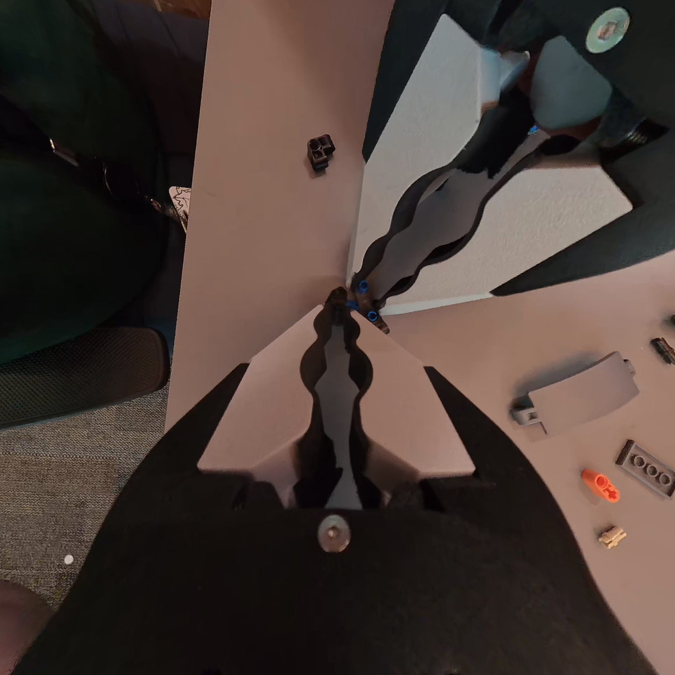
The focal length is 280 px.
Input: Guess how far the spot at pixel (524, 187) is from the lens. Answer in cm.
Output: 7.7 cm
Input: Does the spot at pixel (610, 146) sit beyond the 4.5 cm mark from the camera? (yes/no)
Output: Yes
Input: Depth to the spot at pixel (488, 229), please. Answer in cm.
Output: 8.8 cm
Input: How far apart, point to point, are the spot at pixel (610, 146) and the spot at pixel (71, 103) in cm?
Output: 29.2 cm
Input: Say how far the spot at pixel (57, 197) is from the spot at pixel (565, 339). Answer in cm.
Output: 32.8 cm
